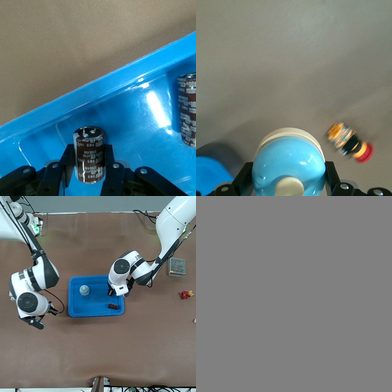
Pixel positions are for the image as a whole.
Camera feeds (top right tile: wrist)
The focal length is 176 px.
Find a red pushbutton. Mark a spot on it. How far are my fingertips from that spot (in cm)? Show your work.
Where the fingertips would meet: at (289, 168), depth ≈ 16.4 cm
Red pushbutton: at (350, 142), depth ≈ 28.4 cm
Ahead = object depth − fingertip depth = 28.4 − 16.4 = 12.0 cm
Right of the fingertips ≈ 9.2 cm
Down from the fingertips ≈ 0.0 cm
Distance = √(ahead² + right² + down²) = √(12.0² + 9.2² + 0.0²) = 15.1 cm
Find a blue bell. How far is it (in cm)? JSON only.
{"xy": [288, 176], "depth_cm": 11.7}
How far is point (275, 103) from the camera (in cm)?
27.4
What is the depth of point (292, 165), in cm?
11.8
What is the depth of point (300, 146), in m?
0.126
